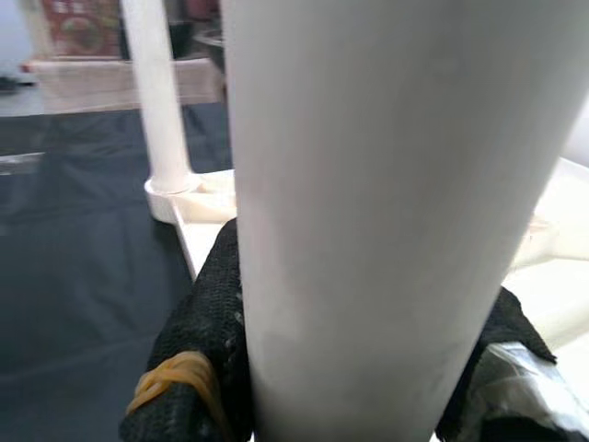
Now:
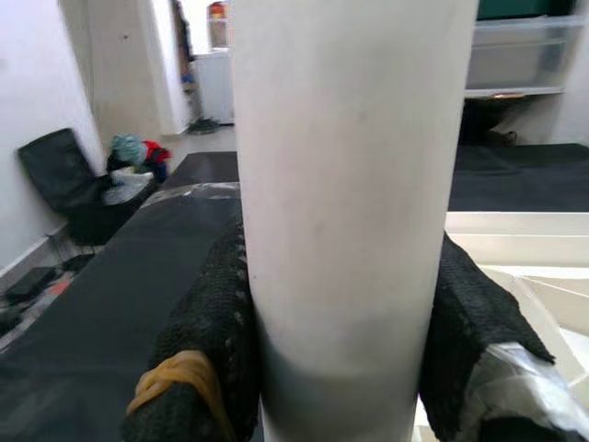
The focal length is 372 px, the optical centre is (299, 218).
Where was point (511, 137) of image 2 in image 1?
hidden
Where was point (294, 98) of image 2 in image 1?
out of view
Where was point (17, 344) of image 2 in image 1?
out of view
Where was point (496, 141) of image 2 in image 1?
hidden
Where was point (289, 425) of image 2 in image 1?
on the gripper
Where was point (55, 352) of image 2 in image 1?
out of view
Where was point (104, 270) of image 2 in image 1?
out of view
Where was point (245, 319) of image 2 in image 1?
on the gripper
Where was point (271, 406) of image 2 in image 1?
on the gripper
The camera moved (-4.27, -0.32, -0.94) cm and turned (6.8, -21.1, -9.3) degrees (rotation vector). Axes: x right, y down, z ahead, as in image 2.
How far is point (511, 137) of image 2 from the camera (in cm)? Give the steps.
Match in image 1: hidden, so can't triangulate
Estimated depth ≈ 85.2 cm
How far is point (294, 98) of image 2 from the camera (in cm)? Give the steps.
Match in image 1: out of view, so can't triangulate
Estimated depth ≈ 5.2 cm
